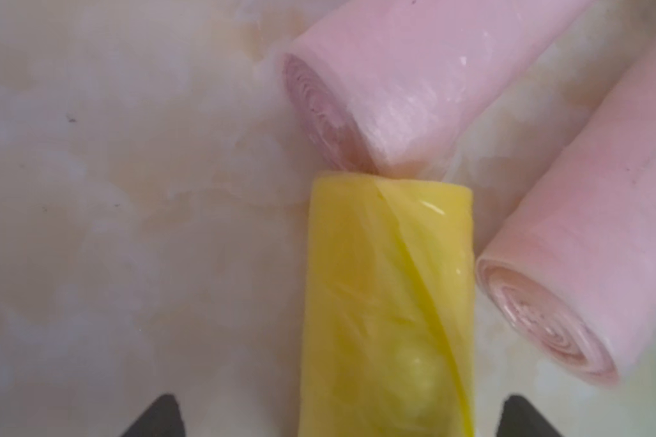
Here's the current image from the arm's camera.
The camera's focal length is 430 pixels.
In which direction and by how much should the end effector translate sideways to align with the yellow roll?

1.1 centimeters right

